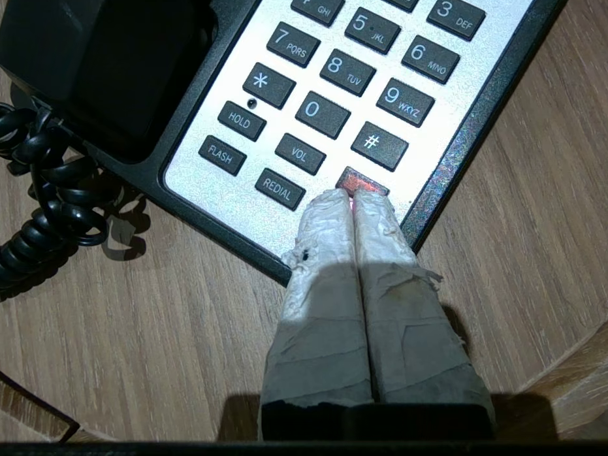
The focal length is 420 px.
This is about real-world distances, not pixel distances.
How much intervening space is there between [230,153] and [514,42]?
9.1 centimetres

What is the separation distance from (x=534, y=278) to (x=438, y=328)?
8.8 centimetres

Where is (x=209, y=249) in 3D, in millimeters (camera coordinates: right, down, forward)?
(-36, 8, 162)

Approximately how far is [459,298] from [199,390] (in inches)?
3.89

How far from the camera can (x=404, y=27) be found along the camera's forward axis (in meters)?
0.128

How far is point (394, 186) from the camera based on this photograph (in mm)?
125

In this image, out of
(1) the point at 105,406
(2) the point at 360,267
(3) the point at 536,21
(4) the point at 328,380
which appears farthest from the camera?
(1) the point at 105,406

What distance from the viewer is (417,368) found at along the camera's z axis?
72 mm

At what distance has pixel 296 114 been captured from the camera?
0.427ft

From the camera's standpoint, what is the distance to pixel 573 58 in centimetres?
16.2

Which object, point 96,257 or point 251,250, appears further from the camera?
point 96,257

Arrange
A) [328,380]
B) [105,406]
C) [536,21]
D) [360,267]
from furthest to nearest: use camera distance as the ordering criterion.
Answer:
[105,406] → [536,21] → [360,267] → [328,380]

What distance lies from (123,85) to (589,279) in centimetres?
16.6

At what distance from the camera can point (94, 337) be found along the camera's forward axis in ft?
0.529

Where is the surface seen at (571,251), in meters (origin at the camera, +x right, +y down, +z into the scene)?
(0.096, 0.009, 0.147)

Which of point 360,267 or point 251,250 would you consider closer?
point 360,267

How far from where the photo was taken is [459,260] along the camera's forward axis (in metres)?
0.151

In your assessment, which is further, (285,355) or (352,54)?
(352,54)

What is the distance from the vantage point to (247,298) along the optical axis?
0.157m

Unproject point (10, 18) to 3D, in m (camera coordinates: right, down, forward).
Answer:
(-0.081, -0.058, 0.118)

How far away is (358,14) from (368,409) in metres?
0.115

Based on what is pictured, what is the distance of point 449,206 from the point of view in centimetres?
15.6

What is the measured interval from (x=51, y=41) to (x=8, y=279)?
0.297 feet
